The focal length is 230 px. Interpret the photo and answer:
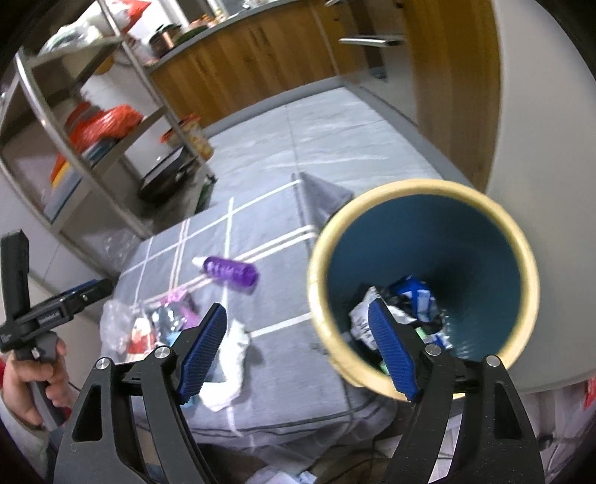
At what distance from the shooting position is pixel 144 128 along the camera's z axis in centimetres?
56.6

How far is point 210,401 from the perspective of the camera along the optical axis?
20.5 cm

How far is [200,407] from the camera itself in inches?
8.43

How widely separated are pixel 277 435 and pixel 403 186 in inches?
13.25

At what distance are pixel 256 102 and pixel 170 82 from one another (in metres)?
0.689

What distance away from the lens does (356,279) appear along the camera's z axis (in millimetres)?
328

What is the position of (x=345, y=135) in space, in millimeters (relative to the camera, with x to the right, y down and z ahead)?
(201, -477, 902)

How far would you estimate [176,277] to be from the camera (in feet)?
1.235

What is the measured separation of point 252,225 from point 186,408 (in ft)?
0.994

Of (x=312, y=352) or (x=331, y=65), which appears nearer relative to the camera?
(x=312, y=352)

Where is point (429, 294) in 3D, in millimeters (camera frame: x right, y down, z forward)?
(229, 87, 352)

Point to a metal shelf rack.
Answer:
[56, 135]

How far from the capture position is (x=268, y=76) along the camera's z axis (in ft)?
4.134

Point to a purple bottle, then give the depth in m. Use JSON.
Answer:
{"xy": [231, 273], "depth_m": 0.293}

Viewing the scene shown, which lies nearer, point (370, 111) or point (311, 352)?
point (311, 352)

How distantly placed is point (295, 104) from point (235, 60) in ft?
1.784

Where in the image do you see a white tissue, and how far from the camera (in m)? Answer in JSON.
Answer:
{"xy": [231, 357], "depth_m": 0.222}

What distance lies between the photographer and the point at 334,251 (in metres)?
0.264

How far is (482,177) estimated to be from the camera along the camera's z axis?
1.200 feet

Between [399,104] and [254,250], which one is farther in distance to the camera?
[399,104]

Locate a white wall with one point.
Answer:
(539,149)
